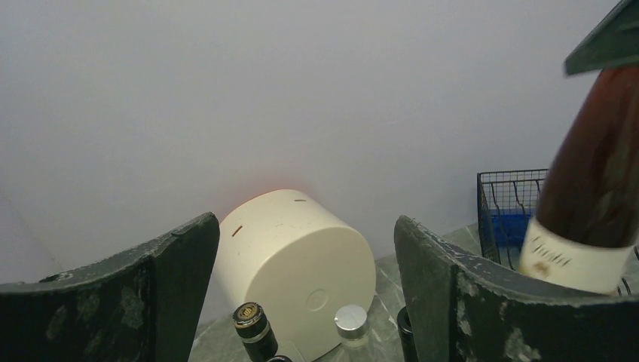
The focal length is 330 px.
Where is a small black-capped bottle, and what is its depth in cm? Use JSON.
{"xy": [252, 323], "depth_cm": 28.7}
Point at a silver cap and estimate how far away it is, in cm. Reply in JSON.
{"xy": [351, 320], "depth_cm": 31.7}
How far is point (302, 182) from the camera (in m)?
0.63
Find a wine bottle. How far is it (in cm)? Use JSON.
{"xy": [584, 222], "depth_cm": 26.4}
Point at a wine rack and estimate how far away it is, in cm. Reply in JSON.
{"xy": [509, 188], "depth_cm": 73.7}
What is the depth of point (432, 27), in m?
0.59
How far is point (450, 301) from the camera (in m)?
0.09
